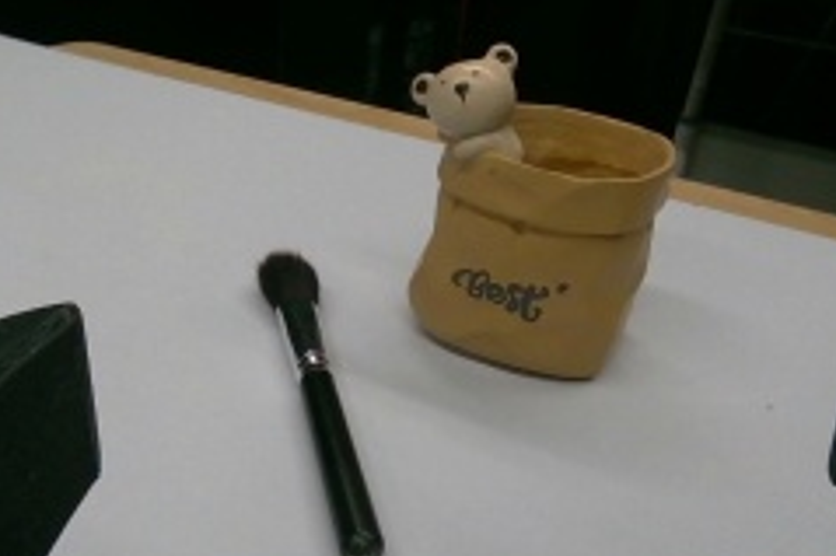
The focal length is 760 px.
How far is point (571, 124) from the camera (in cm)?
28.4
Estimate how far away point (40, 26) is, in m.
1.41
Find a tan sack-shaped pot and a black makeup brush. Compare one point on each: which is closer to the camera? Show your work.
Tan sack-shaped pot: at (526, 278), depth: about 24.9 cm
Black makeup brush: at (288, 278), depth: about 29.3 cm
Depths: 24.9 < 29.3
Closer: tan sack-shaped pot
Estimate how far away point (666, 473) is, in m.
0.23
